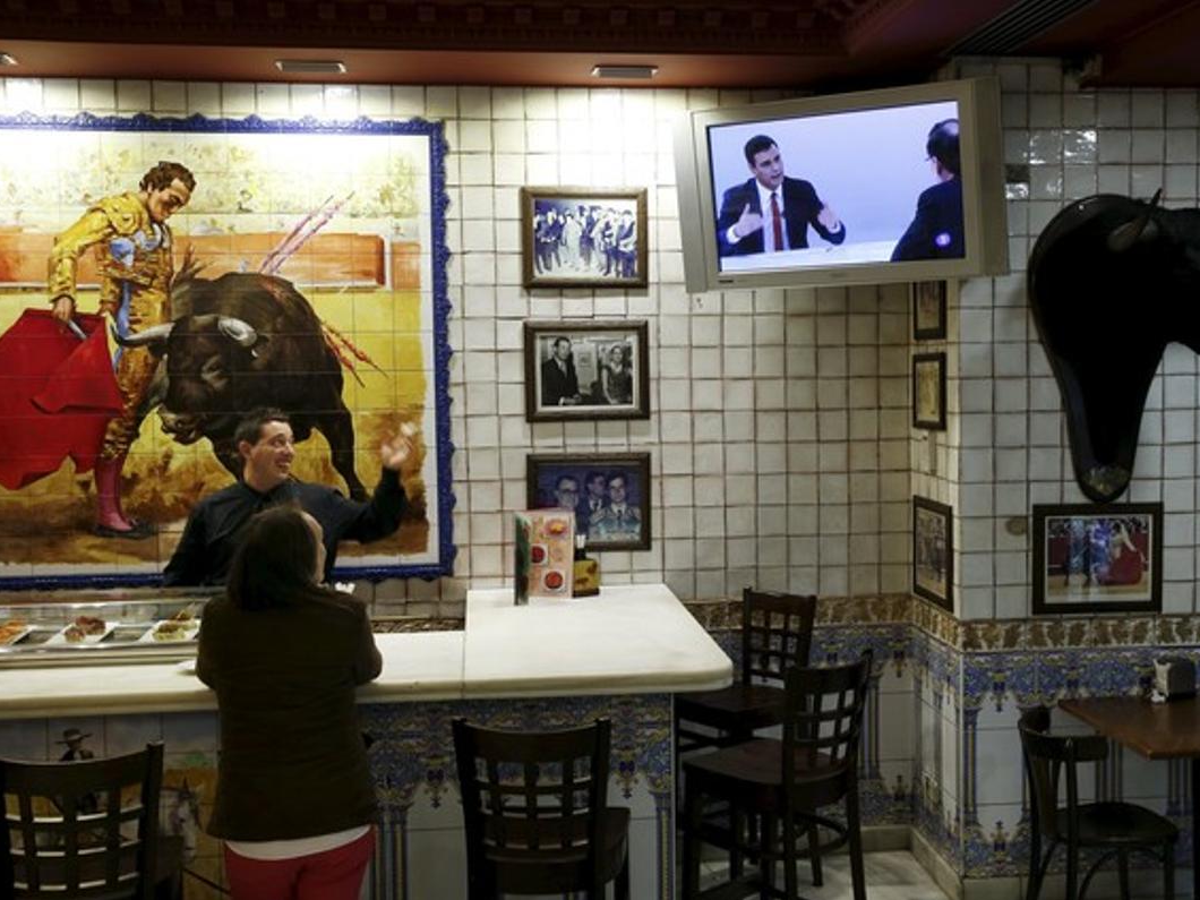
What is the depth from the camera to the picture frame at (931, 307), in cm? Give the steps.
Edges: (929, 281), (930, 341)
True span across the line of sight ≈ 24.3 cm
Span in pixels = √((930 - 929)² + (341 - 281)²) = 60 px
Focal length ≈ 1420 px
Distance = focal length · true span / span in pixels = 1420 · 24.3 / 60 = 575.1 cm
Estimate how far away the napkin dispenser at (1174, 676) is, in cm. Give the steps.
Edges: (1174, 655), (1174, 700)
True span across the line of sight ≈ 17.1 cm
Span in pixels = 700 - 655 = 45 px
Distance = focal length · true span / span in pixels = 1420 · 17.1 / 45 = 539.6 cm
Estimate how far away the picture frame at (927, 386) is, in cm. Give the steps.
Edges: (929, 352), (929, 431)
True span across the line of sight ≈ 32.0 cm
Span in pixels = 431 - 352 = 79 px
Distance = focal length · true span / span in pixels = 1420 · 32.0 / 79 = 575.2 cm
